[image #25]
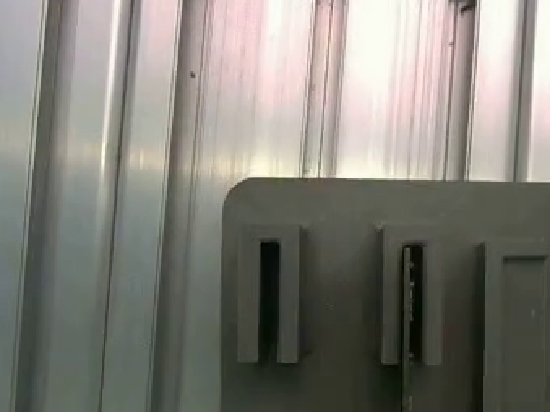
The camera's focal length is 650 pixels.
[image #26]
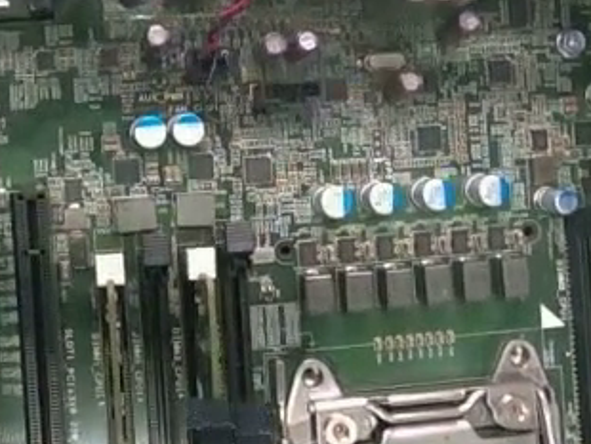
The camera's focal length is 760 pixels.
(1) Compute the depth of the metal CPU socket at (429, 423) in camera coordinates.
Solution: Approximately 20.5 centimeters.
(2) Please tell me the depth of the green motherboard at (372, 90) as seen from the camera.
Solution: It's roughly 20.0 centimeters from the lens.
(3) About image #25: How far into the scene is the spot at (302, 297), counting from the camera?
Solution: I'd estimate 18.1 centimeters.
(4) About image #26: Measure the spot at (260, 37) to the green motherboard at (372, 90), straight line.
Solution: ~3.3 centimeters
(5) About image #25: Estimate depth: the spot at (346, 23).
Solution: About 19.7 centimeters from the camera.
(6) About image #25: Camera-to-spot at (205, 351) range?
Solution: I'd say 19.2 centimeters.
